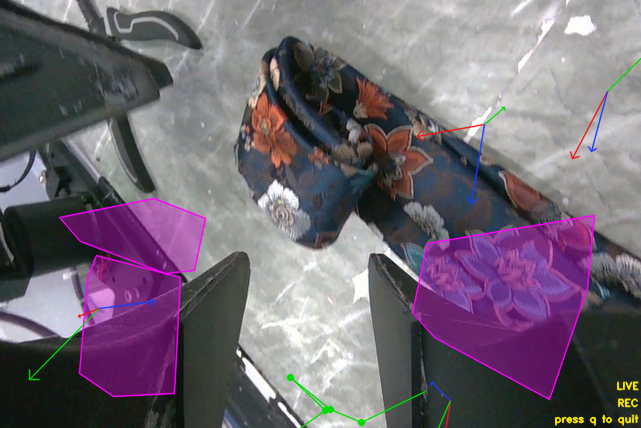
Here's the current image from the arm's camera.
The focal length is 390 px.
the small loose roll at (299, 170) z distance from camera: 15 centimeters
